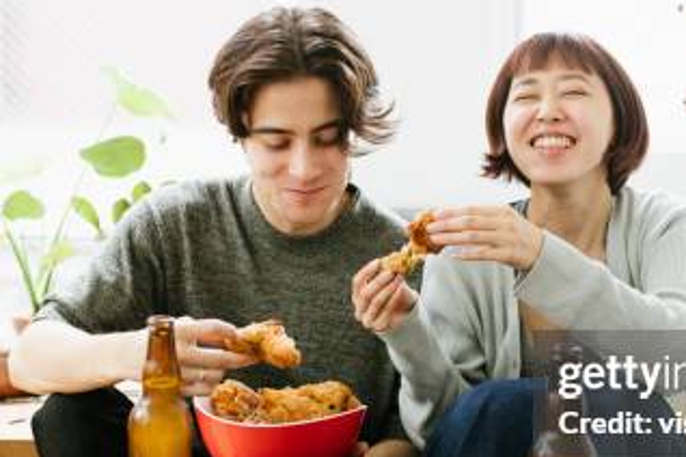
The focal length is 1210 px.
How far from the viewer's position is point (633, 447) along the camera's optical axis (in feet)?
5.47

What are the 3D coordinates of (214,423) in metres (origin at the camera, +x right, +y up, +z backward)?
(-0.17, -0.26, -1.64)

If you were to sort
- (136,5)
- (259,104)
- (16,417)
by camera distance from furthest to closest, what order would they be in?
1. (136,5)
2. (16,417)
3. (259,104)

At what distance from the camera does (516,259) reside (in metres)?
1.80

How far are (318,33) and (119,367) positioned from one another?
63 centimetres

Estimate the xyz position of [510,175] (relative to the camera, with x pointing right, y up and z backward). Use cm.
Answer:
(31, 10, -222)

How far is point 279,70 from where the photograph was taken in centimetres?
198

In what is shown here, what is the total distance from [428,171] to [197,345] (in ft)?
5.63

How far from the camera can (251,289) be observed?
7.02 feet

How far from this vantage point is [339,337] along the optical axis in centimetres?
213

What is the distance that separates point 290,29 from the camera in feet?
6.66

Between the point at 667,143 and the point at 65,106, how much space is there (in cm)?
179

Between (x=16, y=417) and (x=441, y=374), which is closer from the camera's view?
(x=441, y=374)

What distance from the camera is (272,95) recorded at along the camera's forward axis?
199 centimetres

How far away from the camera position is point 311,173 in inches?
78.5

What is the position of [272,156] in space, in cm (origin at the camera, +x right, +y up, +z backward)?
(-12, 12, -202)

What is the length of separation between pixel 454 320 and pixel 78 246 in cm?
182

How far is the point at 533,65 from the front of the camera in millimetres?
2077

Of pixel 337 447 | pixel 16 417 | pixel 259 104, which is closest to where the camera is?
pixel 337 447

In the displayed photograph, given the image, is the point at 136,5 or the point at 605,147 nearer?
the point at 605,147

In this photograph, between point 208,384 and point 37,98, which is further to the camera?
point 37,98

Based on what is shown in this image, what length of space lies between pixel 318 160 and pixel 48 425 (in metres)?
0.62

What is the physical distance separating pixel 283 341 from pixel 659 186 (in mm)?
1949
